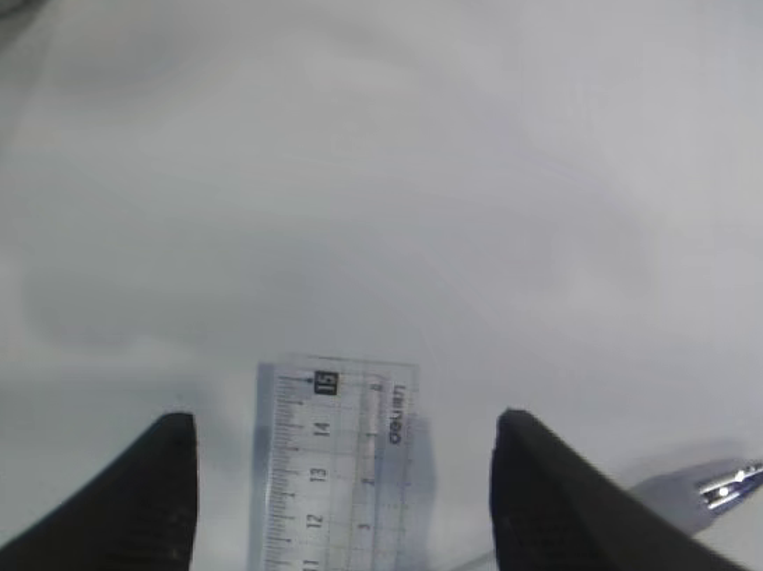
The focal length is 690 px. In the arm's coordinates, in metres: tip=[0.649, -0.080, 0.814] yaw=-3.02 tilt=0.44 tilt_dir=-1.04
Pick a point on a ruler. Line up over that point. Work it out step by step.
Ruler: pixel (337, 415)
Spot straight below the gripper: (373, 421)
Offset right in the image ≈ -0.008 m
Offset up in the image ≈ 0.001 m
Image right, in the arm's axes = (cos(yaw), sin(yaw)) = (cos(-3.02), sin(-3.02)) = (-0.993, -0.121)
Image up, in the arm's axes = (-sin(yaw), cos(yaw)) = (0.121, -0.993)
Move = offset right * image right + offset up * image up = -0.008 * (-0.993, -0.121) + 0.001 * (0.121, -0.993) = (0.008, 0.000) m
New position = tip + move = (0.649, -0.080) + (0.008, 0.000) = (0.657, -0.080) m
Distance to move = sqrt(0.008^2 + 0.000^2) = 0.008 m
Already lined up (within 0.02 m)? 0.008 < 0.02, so yes
